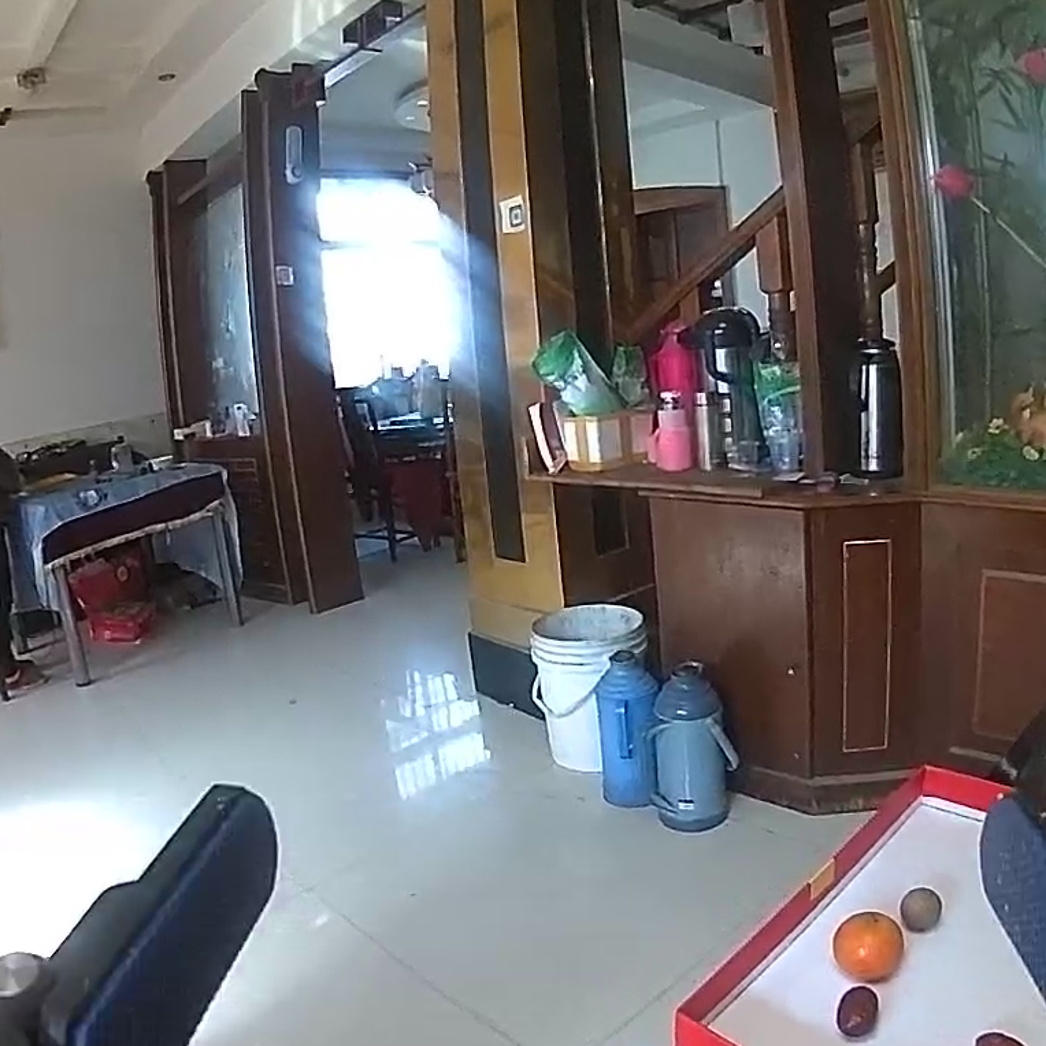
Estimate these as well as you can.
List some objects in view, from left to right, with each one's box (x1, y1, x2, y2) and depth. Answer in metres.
wooden chair: [338, 390, 423, 563]; 4.512 m
white bucket: [531, 604, 646, 774]; 2.016 m
blue thermos: [596, 652, 660, 808]; 1.868 m
pink bottle: [649, 390, 696, 472]; 1.990 m
pink bottle: [650, 322, 700, 411]; 2.120 m
blue thermos: [652, 663, 738, 832]; 1.769 m
orange fruit: [831, 910, 905, 983]; 0.351 m
brown round nut: [835, 986, 879, 1041]; 0.322 m
black thermos: [850, 337, 904, 479]; 1.729 m

